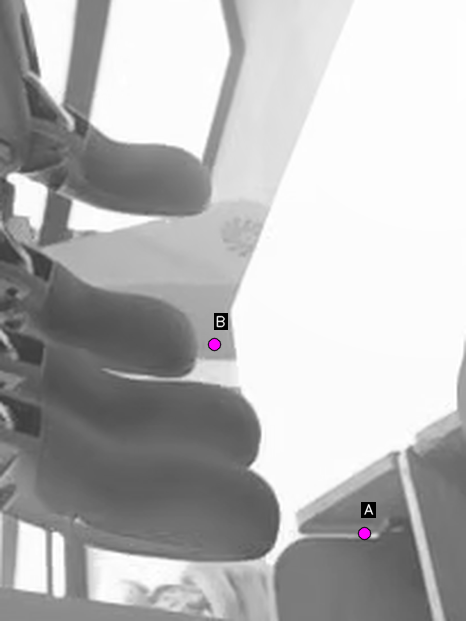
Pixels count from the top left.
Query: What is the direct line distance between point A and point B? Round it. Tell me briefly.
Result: Best guess: 144 cm.
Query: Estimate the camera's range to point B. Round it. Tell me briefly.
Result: Approximately 163 cm.
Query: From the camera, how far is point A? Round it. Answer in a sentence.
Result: I'd estimate 19 cm.
